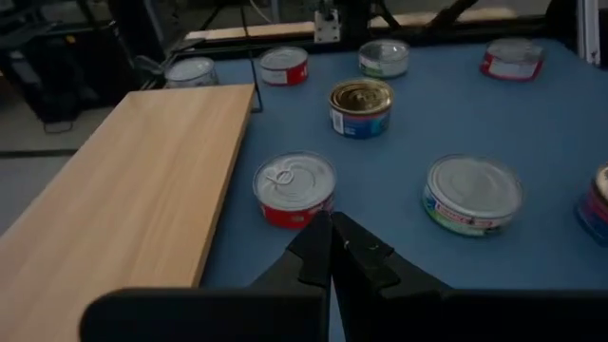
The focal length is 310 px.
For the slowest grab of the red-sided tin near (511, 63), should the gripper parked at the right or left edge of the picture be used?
Left.
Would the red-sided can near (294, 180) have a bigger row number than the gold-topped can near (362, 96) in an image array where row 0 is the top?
Yes.
